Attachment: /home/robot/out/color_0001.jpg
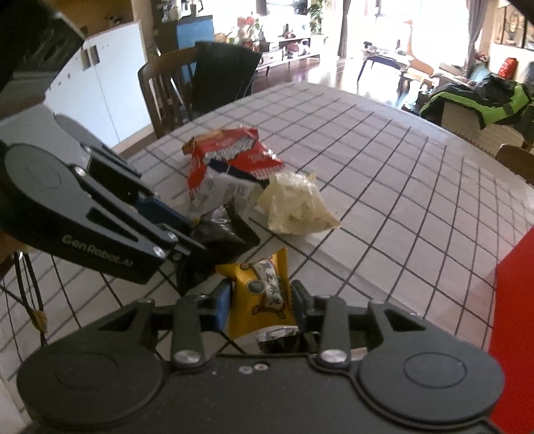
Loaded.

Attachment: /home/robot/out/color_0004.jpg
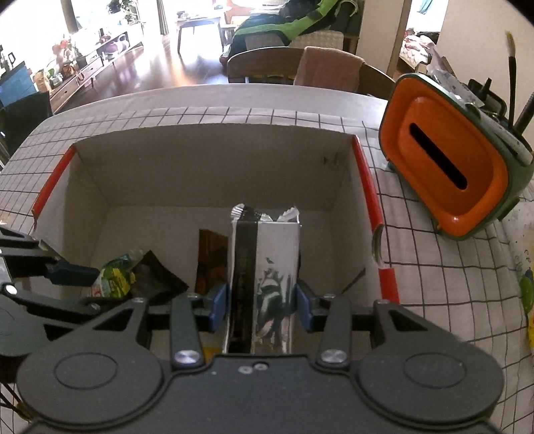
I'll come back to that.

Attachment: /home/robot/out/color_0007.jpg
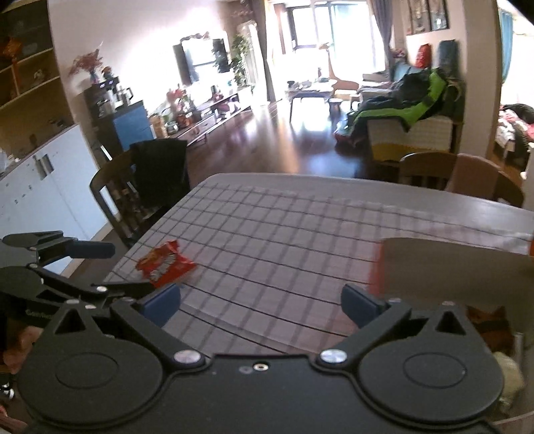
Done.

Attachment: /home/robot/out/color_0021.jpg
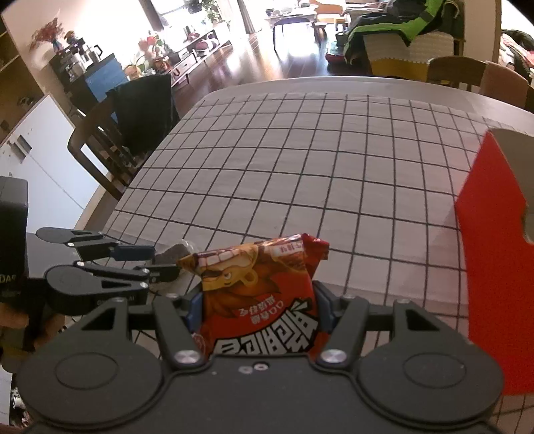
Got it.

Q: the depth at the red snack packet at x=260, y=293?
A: about 0.117 m
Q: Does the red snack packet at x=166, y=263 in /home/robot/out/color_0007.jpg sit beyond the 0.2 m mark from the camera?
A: yep
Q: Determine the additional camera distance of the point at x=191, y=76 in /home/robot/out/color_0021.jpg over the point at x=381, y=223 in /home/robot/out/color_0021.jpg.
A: about 2.520 m
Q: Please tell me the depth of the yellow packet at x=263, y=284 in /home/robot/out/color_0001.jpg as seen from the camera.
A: about 0.134 m
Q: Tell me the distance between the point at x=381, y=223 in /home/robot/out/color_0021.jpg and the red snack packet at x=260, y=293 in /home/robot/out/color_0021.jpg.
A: about 0.177 m
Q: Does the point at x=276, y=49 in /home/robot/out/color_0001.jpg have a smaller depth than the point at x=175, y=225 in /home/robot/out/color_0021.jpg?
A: nope
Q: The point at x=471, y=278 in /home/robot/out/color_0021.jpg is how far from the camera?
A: about 0.158 m
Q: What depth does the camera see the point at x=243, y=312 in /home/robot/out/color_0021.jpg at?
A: about 0.112 m
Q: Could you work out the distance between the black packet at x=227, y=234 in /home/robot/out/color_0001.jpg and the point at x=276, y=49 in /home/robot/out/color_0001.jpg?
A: about 3.256 m
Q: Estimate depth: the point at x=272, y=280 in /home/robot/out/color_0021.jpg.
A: about 0.121 m
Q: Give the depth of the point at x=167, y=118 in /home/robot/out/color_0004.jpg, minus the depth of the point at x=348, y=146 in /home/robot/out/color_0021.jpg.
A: 0.071 m
